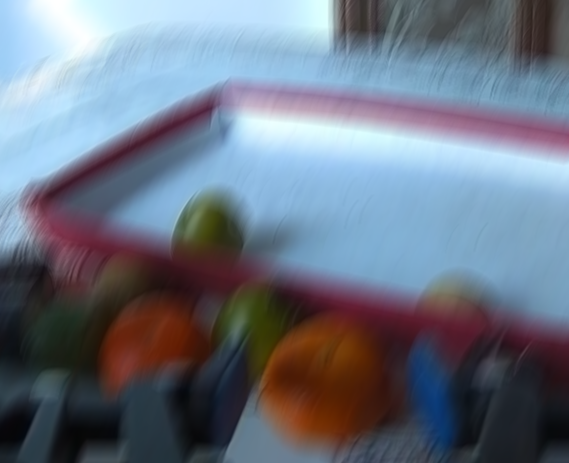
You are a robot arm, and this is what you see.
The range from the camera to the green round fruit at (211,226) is 10.3 inches.
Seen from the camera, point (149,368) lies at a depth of 7.4 inches.
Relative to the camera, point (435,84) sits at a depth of 20.2 inches.
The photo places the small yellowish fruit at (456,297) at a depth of 7.9 inches.
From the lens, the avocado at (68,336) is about 8.1 inches away.
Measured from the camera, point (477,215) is 11.7 inches away.
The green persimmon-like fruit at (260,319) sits 7.9 inches from the camera.
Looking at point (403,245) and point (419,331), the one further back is point (403,245).
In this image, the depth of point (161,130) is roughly 15.0 inches.
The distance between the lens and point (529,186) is 12.5 inches.
